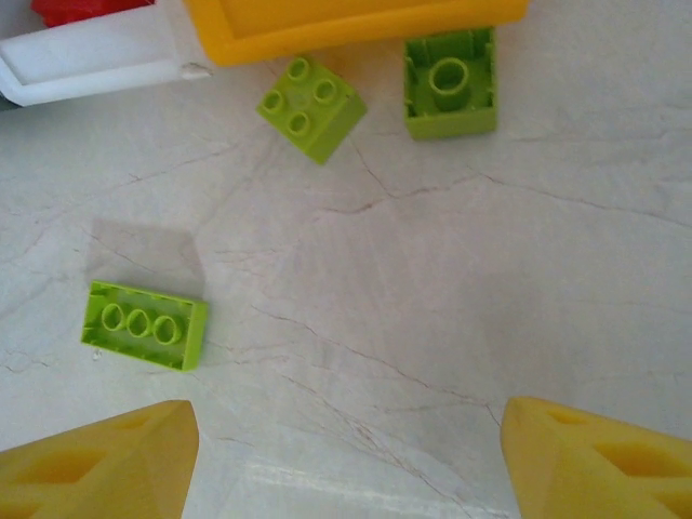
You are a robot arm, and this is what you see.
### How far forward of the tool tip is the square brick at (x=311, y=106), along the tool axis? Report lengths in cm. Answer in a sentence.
The along-axis distance from the fingertips to the square brick at (x=311, y=106) works out to 11.0 cm.

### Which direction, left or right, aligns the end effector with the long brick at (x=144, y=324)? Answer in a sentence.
With the gripper as reference, the long brick at (x=144, y=324) sits to the left.

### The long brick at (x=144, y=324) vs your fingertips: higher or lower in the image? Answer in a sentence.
The long brick at (x=144, y=324) is higher in the image.

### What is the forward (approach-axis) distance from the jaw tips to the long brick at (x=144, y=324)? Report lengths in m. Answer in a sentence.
Along where the gripper points, the separation between its tips and the long brick at (x=144, y=324) is 0.095 m.

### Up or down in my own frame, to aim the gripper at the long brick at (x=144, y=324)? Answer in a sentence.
In gripper coordinates, pointing straight at the long brick at (x=144, y=324) requires the gripper to move down.

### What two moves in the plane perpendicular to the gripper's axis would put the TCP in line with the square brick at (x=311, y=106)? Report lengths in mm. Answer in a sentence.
To center the square brick at (x=311, y=106) on the tool axis, the gripper moves 14 mm left and 53 mm up.

